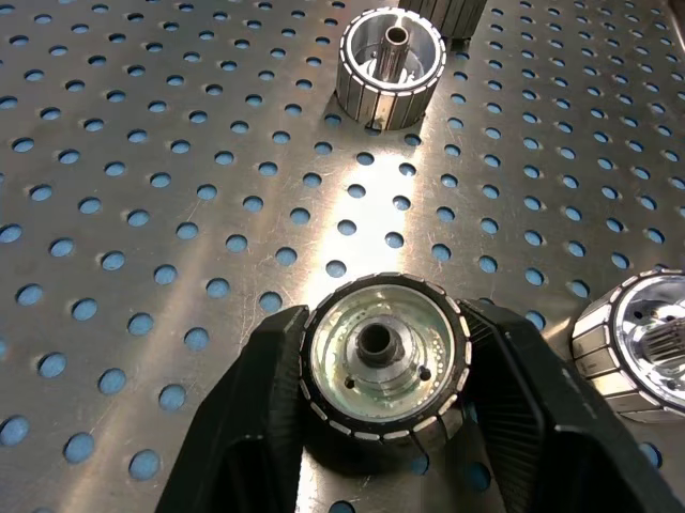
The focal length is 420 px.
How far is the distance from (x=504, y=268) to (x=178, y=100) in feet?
0.44

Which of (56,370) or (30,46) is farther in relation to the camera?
(30,46)

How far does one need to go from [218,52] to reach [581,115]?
0.16m

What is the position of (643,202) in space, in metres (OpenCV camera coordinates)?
(0.115, -0.023, 0.160)

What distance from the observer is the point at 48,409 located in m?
0.10

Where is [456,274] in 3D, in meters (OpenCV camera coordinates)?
(0.036, 0.004, 0.136)

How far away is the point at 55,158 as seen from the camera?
0.14 meters

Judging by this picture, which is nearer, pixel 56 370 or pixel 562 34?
pixel 56 370

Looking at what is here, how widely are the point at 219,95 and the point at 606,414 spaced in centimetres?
16.1

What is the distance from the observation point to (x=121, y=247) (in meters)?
0.13

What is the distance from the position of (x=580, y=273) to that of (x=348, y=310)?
0.291ft

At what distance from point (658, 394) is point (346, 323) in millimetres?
78

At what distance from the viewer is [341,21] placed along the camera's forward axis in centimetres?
19.8

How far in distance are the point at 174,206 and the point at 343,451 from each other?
9.1cm

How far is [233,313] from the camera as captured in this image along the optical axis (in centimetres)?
12.0

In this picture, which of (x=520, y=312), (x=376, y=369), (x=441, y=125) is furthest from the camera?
(x=441, y=125)

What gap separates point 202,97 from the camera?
163 mm

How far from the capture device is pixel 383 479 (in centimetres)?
9.8

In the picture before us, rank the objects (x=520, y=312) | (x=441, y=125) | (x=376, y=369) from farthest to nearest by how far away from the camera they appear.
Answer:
1. (x=441, y=125)
2. (x=520, y=312)
3. (x=376, y=369)

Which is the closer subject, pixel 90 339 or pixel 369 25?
pixel 90 339

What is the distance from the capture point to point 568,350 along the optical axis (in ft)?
0.41

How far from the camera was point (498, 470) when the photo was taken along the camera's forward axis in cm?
8.5

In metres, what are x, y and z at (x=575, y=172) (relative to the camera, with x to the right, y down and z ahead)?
(0.091, -0.035, 0.164)
